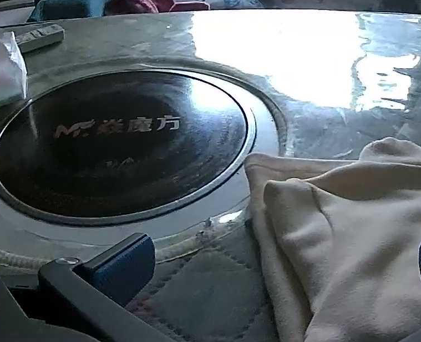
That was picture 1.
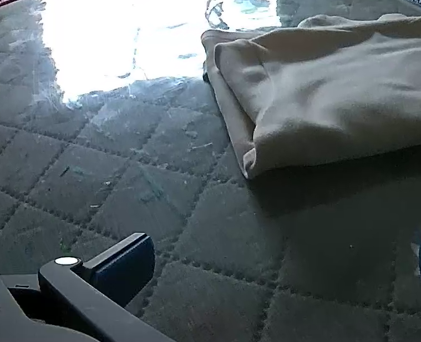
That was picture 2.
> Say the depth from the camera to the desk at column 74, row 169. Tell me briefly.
25.3 cm or so.
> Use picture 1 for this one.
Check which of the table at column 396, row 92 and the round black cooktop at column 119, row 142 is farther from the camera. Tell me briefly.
The table, by depth.
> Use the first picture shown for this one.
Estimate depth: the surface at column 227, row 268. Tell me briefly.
About 22.8 cm.
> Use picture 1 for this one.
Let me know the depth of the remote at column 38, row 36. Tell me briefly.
Roughly 50.4 cm.
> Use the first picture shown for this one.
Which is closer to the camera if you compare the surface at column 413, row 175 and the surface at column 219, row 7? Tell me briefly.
The surface at column 413, row 175, I think.
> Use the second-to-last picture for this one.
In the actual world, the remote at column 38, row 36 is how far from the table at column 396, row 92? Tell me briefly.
Around 45.8 cm, point to point.
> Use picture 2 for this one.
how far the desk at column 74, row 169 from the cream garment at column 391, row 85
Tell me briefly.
Roughly 21.2 cm.
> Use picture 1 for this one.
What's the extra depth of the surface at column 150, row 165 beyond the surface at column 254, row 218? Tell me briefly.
6.8 cm behind.
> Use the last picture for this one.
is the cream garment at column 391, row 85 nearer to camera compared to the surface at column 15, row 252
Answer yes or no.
no
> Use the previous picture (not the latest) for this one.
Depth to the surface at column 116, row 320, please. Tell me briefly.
Roughly 7.7 cm.
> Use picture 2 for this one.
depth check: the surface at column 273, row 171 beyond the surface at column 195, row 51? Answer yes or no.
no
